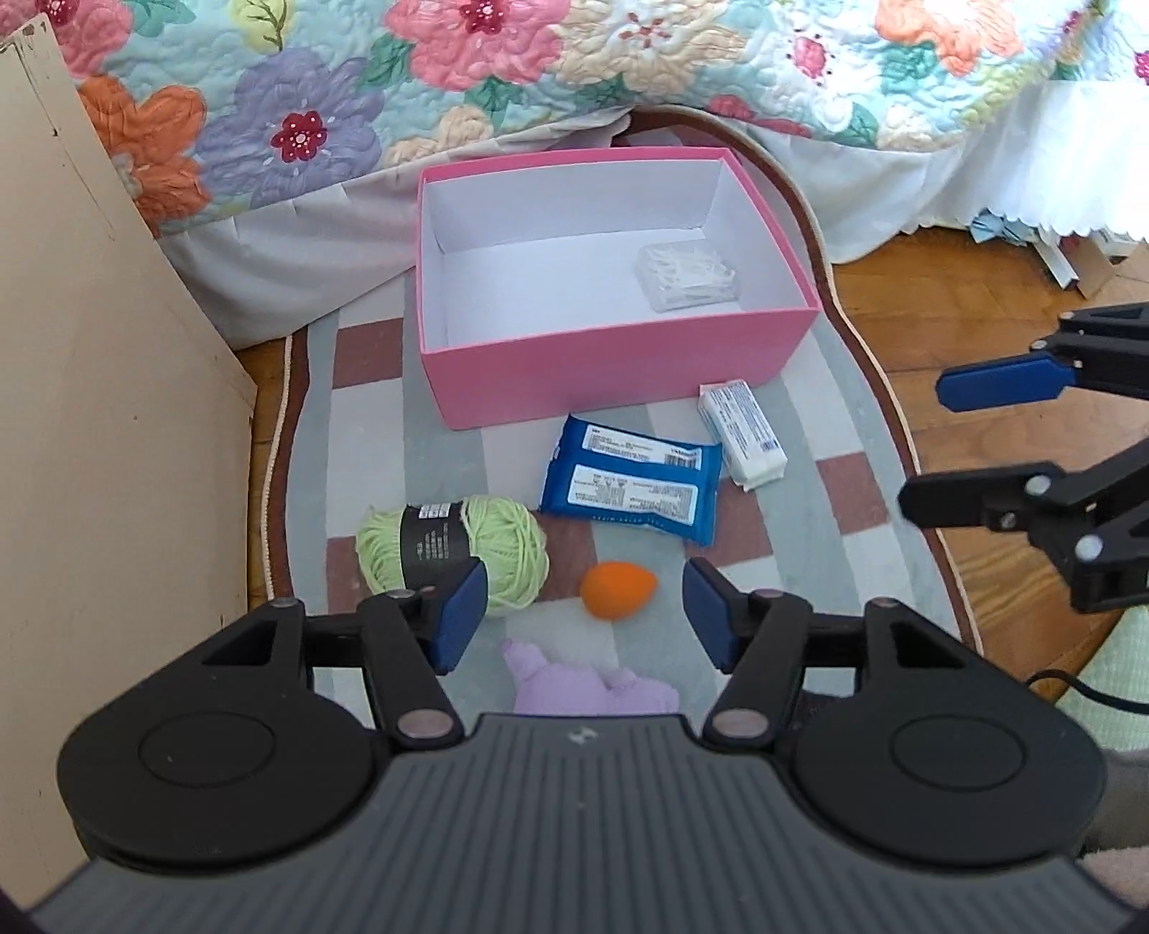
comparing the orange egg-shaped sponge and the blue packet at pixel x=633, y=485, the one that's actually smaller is the orange egg-shaped sponge.
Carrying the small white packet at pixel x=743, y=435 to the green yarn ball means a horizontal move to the left in the frame.
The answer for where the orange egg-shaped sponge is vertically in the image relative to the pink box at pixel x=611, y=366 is down.
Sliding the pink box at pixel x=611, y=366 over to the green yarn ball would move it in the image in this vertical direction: down.
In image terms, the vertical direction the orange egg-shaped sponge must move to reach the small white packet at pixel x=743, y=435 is up.
